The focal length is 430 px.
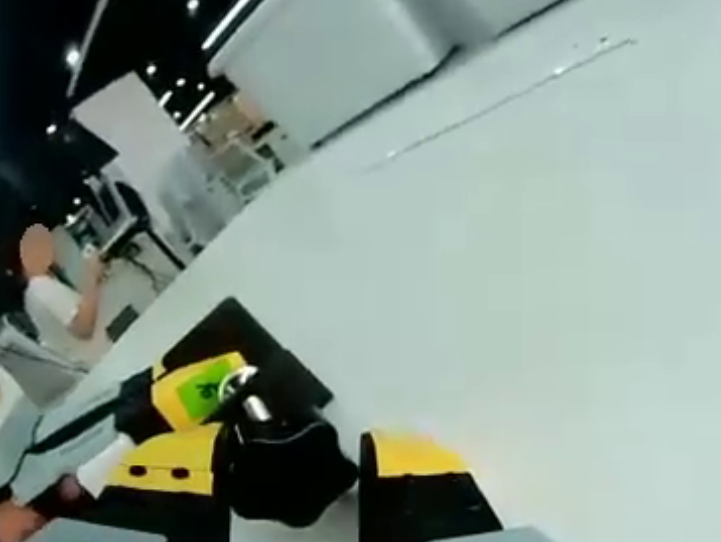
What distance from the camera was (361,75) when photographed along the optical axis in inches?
27.17

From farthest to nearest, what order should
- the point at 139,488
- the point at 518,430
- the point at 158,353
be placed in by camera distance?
the point at 158,353 > the point at 518,430 > the point at 139,488

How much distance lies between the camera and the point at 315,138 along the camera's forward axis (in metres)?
0.85

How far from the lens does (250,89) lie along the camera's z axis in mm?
786

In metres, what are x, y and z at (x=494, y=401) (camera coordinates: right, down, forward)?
(0.043, 0.041, 0.125)

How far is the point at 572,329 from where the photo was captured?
0.12m

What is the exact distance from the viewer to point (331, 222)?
378 millimetres

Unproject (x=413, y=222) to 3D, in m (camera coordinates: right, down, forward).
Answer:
(0.034, -0.030, 0.268)

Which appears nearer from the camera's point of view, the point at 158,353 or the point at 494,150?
the point at 494,150

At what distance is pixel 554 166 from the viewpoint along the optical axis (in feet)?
0.67

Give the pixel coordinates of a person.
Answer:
(59, 287)

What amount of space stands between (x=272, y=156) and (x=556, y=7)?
2993 millimetres

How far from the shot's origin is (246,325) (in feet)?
0.66

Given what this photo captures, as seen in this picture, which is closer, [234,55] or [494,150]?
[494,150]

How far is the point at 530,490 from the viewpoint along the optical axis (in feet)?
0.31

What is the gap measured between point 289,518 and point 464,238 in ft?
0.52

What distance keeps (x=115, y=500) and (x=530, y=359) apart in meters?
0.12

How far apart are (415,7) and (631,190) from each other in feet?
2.04
